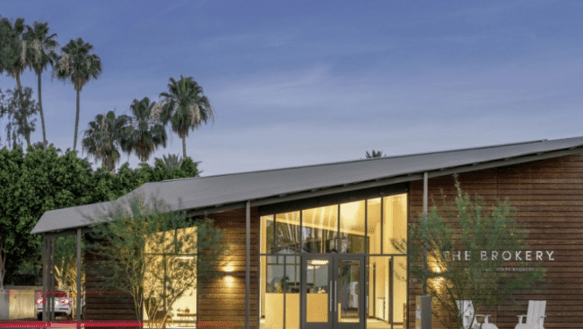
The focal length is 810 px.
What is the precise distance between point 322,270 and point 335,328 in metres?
1.65

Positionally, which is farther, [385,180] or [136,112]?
[136,112]

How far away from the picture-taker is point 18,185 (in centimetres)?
3377

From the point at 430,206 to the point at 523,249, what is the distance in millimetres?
2859

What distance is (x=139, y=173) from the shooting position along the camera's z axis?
130 ft

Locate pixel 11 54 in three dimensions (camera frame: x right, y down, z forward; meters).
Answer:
(-14.06, -5.52, 41.47)

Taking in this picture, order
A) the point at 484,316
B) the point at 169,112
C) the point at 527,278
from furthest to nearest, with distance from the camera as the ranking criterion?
the point at 169,112 → the point at 484,316 → the point at 527,278

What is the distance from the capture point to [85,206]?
89.5 ft

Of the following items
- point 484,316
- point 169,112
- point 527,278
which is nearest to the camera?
point 527,278

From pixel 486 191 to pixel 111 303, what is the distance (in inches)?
434

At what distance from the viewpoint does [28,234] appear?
110ft

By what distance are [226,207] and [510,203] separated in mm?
7932

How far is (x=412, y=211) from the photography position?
884 inches

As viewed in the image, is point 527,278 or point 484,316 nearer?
point 527,278

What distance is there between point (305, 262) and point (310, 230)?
92 cm

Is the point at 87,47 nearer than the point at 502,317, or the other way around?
the point at 502,317

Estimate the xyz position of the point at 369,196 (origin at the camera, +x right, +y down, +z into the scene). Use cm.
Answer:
(222, 91, 2273)

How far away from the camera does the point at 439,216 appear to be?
19764mm

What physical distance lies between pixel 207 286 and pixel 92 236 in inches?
136

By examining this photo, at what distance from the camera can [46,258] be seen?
2315 cm

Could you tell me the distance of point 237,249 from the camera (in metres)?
22.7

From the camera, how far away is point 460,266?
1849 cm

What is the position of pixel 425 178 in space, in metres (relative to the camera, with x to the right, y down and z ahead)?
(3.59, 0.36, 21.40)
